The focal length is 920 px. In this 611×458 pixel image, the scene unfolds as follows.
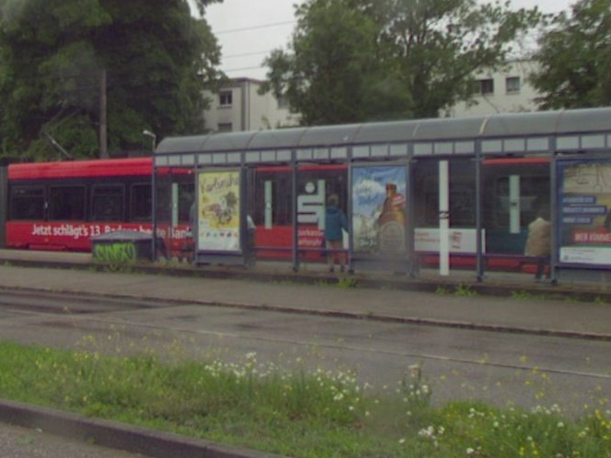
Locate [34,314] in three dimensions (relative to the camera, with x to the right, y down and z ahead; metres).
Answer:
(-4.22, 1.32, 13.98)

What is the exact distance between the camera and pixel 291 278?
18950 millimetres

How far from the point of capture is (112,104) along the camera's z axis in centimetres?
4494

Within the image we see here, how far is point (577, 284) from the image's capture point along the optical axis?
56.5 ft

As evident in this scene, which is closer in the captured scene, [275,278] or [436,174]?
[436,174]

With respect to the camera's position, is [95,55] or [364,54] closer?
[95,55]

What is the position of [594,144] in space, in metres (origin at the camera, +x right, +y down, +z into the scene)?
(4.75, -1.41, 16.34)

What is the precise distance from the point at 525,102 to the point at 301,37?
27390mm

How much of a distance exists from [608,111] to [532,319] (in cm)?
4104

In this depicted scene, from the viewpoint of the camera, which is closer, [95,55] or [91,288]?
[91,288]

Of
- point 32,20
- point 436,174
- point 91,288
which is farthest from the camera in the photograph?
point 32,20

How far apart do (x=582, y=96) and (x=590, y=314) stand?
48057mm

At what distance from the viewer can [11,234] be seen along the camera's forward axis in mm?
32282

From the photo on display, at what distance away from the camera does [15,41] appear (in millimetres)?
42132

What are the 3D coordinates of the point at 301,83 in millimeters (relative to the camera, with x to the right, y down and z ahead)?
(-308, -8480, 55370)

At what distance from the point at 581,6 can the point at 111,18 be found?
31.5 metres

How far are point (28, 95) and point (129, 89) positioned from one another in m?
5.40

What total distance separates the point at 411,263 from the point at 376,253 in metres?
0.74

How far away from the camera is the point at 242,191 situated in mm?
20036

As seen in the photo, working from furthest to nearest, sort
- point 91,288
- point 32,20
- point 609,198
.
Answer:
1. point 32,20
2. point 91,288
3. point 609,198

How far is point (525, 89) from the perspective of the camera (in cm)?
7522

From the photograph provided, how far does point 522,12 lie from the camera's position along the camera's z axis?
6710 cm

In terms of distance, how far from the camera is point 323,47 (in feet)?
166
